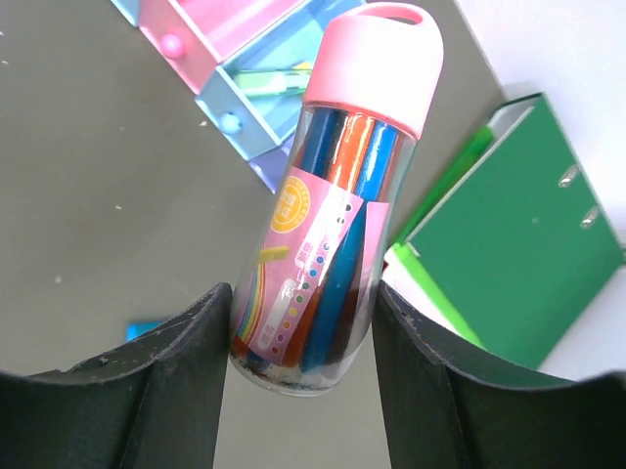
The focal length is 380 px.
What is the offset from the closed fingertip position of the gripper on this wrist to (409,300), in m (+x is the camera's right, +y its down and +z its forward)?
(0.118, 0.054, 0.303)

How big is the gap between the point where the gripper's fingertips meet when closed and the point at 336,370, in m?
0.034

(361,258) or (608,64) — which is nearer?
(361,258)

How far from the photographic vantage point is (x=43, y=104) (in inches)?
11.53

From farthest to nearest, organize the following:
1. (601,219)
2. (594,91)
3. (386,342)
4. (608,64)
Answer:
(601,219), (594,91), (608,64), (386,342)

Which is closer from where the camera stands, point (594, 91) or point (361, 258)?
point (361, 258)

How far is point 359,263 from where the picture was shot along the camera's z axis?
125 mm

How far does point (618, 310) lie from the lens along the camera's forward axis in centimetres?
57.7

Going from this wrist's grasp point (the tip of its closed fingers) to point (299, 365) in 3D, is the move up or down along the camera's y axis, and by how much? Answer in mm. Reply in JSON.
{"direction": "down", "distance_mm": 21}

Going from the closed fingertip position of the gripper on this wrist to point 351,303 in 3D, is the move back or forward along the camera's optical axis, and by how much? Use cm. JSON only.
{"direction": "back", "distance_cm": 2.4}

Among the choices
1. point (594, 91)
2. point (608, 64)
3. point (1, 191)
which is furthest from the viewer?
point (594, 91)

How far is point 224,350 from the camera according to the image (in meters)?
0.123

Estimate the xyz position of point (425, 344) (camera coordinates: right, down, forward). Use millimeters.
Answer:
(26, 24, 87)

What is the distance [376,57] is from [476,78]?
0.507 meters

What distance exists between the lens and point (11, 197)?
0.282 meters

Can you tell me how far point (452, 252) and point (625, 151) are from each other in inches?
11.73

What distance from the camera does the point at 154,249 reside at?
13.05 inches

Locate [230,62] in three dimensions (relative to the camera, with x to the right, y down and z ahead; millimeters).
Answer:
(-64, -136, 295)

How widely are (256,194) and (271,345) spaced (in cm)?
27.1

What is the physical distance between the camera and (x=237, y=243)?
0.368 metres

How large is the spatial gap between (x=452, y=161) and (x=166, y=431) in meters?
0.510

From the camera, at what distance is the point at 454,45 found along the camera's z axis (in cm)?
52.2

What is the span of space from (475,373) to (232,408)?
0.343 metres

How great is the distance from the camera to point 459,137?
524mm

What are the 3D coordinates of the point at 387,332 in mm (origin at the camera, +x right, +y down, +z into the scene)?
(23, 29, 116)

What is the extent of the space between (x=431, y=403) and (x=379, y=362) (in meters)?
0.056

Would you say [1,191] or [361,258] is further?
[1,191]
